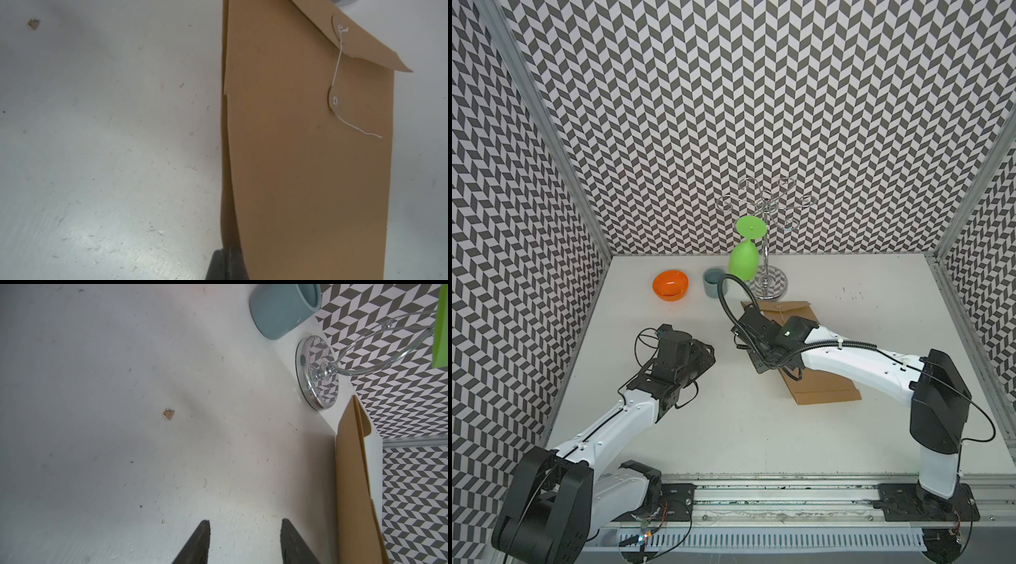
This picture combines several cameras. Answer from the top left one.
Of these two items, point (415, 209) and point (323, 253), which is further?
point (415, 209)

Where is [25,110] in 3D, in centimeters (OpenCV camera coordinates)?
(-18.8, -2.6, 18.2)

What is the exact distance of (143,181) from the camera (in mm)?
203

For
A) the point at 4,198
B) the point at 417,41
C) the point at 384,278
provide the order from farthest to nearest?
1. the point at 417,41
2. the point at 384,278
3. the point at 4,198

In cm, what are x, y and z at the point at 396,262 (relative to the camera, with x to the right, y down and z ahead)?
(19.9, 13.2, 26.1)

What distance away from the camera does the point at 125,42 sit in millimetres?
205

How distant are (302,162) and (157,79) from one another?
0.527 ft

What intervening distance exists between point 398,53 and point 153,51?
0.302m

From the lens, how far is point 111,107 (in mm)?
199

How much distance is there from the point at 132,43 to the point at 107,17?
0.035 meters

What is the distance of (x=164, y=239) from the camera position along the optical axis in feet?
0.673

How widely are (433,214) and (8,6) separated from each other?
0.513m

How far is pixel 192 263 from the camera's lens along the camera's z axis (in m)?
0.210

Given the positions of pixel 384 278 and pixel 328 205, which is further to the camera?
pixel 384 278

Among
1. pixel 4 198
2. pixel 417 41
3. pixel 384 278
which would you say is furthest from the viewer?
pixel 417 41

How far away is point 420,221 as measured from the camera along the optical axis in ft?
0.893

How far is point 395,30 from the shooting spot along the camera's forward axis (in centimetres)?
28.1

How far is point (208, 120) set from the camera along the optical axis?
0.220m

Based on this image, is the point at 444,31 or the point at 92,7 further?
the point at 444,31

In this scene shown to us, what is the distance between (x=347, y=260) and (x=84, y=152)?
0.285 metres

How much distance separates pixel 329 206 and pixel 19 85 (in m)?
0.320

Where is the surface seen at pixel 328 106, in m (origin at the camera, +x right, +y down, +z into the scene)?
(0.103, -0.031, 0.216)

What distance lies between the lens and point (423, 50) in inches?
11.38
